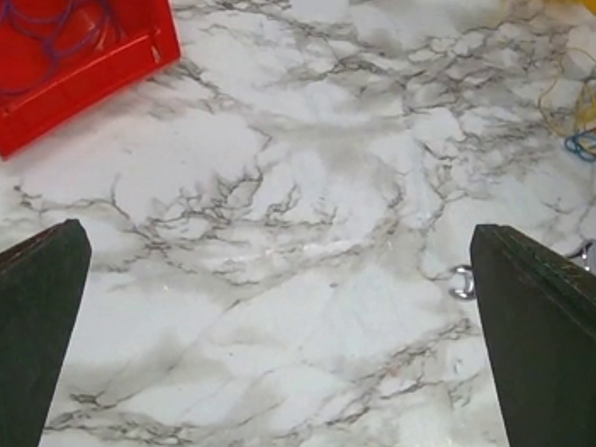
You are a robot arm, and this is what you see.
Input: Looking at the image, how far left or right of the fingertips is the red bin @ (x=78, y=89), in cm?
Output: 12.2 cm left, approximately.
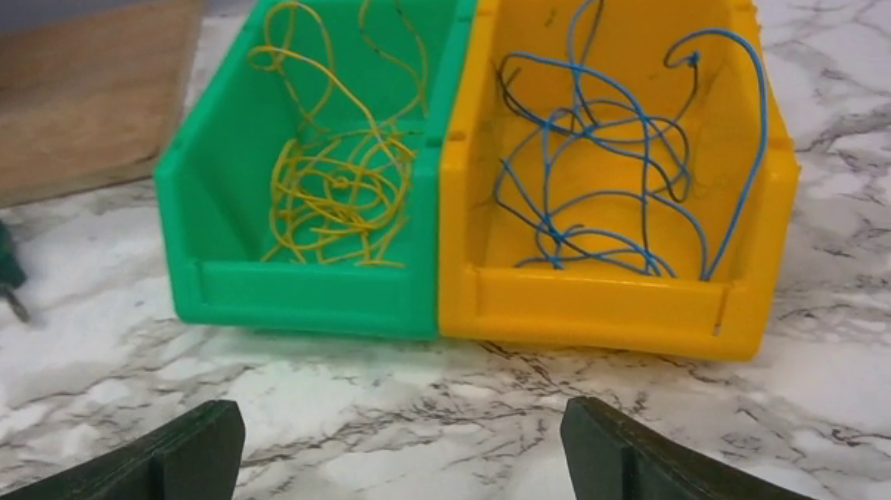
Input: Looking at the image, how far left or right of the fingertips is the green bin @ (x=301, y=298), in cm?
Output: 4.5 cm left, approximately.
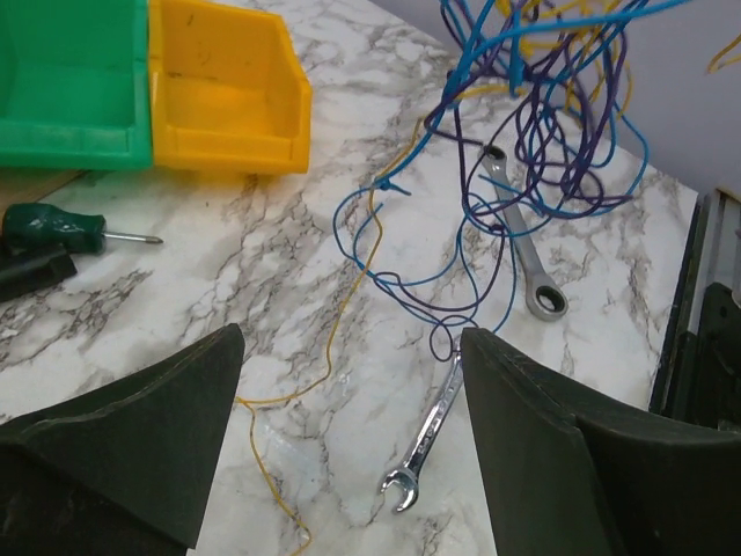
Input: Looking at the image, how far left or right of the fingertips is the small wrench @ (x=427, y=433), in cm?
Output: 4.4 cm right, approximately.
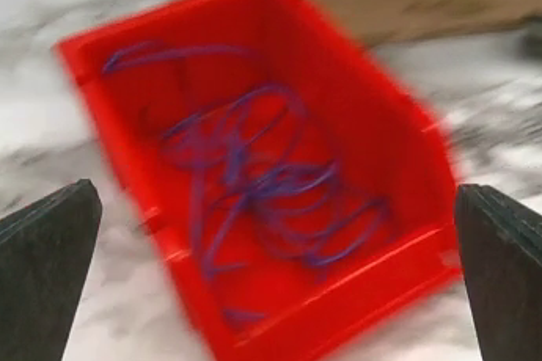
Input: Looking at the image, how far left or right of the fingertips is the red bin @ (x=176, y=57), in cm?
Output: 6.1 cm left, approximately.
